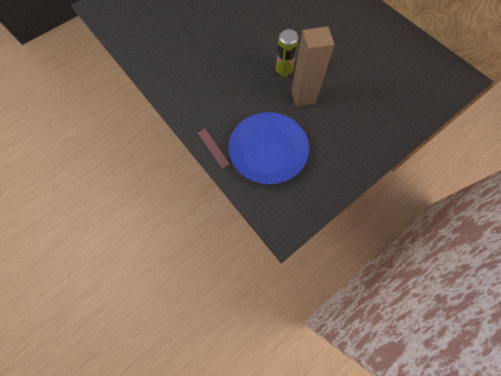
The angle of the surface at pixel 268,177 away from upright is 61 deg.
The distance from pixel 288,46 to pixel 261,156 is 12.1in.
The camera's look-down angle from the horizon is 70 deg.
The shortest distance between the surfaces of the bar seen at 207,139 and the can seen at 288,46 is 11.5in.
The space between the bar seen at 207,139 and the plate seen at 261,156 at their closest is 0.8in.
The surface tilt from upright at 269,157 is 90 deg.
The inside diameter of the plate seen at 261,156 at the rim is 8.6in.
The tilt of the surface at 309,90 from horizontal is 90 deg.
